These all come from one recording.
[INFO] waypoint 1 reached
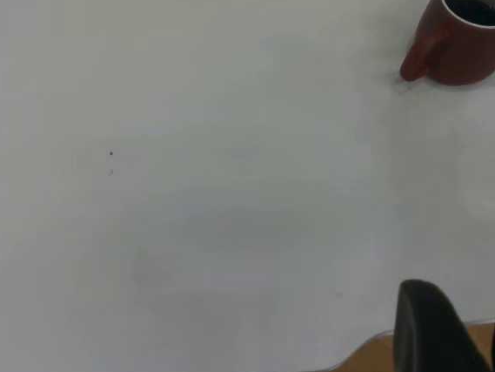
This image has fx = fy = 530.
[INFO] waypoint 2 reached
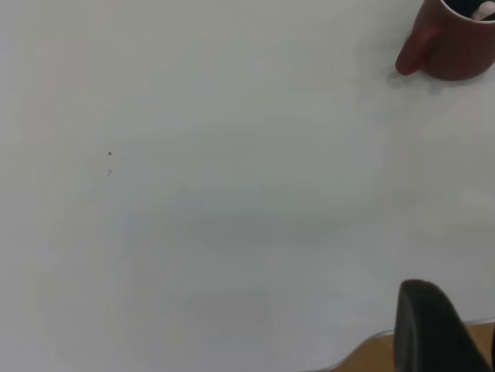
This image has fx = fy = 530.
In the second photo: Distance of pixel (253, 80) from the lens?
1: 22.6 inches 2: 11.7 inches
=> 1
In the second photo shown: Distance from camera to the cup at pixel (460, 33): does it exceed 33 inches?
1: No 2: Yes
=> 1
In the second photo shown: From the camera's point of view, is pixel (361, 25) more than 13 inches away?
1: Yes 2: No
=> 1
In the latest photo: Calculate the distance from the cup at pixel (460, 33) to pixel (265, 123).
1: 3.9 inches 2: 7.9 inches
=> 2
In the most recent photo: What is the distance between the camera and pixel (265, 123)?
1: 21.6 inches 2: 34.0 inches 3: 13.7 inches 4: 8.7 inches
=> 1
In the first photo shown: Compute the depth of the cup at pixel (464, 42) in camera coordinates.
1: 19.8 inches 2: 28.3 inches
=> 1
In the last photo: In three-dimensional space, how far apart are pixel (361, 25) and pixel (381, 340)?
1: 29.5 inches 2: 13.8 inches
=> 2
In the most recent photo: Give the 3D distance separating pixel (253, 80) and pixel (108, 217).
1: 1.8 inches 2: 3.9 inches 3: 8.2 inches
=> 3
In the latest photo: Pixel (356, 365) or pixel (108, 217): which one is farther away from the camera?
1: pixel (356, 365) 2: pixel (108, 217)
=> 2
